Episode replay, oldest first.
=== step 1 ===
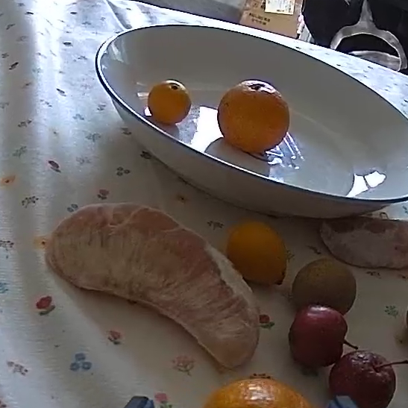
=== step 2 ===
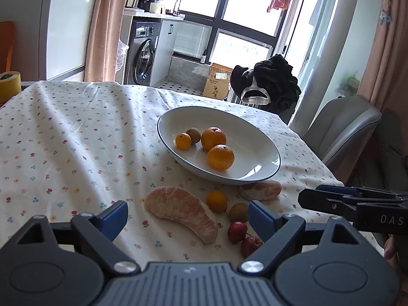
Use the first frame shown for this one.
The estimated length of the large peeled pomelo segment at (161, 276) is 8.7 centimeters.
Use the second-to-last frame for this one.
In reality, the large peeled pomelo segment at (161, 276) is 3.5 centimeters wide.
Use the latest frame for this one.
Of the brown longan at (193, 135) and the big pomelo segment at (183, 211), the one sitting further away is the brown longan.
